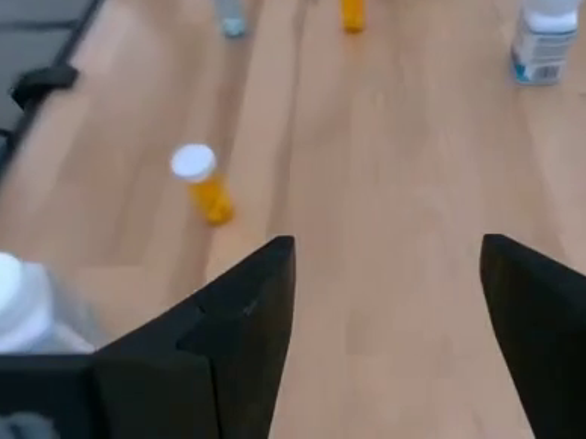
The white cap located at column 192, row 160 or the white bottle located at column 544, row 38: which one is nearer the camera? The white cap
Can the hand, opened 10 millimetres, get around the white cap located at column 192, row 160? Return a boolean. False
